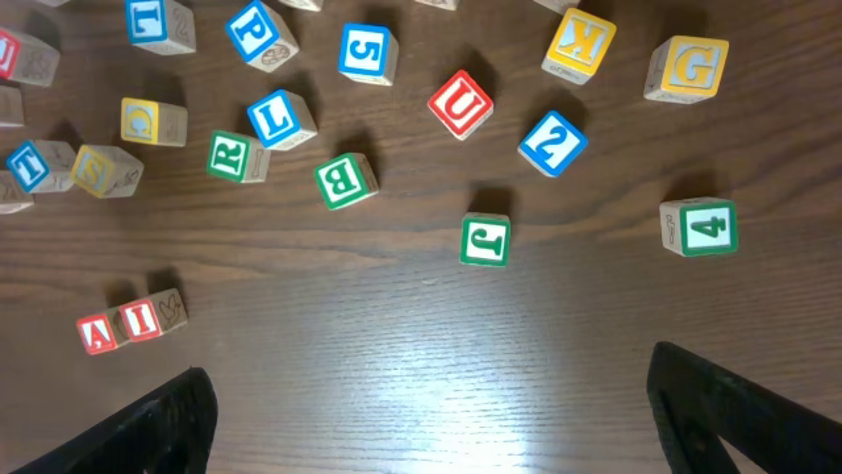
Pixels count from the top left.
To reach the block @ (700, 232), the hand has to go right.
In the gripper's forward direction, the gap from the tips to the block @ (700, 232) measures 16cm.
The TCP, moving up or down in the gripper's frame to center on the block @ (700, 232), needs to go 3cm down.
